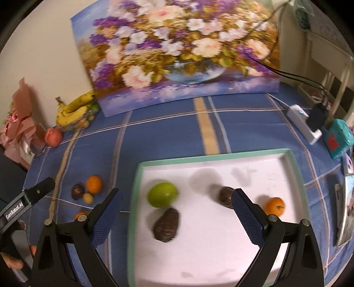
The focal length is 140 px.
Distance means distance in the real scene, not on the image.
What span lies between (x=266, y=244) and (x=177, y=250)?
0.169 m

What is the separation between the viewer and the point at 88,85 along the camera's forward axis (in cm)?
38.3

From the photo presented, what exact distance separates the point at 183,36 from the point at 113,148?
334 mm

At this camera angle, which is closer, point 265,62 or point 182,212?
point 182,212

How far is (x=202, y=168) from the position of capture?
0.240 m

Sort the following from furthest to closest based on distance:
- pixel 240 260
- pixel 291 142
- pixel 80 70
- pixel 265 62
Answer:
pixel 80 70 > pixel 265 62 > pixel 291 142 > pixel 240 260

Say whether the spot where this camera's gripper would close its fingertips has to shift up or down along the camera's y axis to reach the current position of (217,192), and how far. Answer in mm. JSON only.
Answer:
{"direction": "down", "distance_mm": 31}

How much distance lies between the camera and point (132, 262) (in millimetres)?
147

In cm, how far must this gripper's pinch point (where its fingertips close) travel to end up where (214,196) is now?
10.7

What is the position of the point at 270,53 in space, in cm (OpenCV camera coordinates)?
(27.3, -28.6, 24.2)

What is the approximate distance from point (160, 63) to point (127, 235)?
0.392m

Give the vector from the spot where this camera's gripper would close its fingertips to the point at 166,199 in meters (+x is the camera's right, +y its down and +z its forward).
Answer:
(-0.016, 0.034, 0.063)

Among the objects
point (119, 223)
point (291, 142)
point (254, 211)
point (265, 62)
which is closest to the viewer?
point (254, 211)

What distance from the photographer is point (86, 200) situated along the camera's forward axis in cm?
22.6

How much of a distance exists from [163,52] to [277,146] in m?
0.349

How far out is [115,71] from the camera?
0.303 metres

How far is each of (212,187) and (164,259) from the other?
14.5cm

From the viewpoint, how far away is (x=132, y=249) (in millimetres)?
161

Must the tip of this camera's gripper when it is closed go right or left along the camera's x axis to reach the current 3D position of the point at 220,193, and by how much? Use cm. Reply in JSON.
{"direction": "right", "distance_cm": 6.5}

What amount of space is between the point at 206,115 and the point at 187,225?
0.244m

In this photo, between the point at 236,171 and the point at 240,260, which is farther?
the point at 236,171

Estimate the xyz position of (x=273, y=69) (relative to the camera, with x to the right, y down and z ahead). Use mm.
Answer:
(213, -183, 199)

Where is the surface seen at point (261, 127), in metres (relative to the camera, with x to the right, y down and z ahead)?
(0.196, -0.057, 0.266)

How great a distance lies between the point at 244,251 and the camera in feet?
0.476

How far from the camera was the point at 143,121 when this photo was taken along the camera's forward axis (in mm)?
342

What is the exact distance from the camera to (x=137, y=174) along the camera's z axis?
8.87 inches
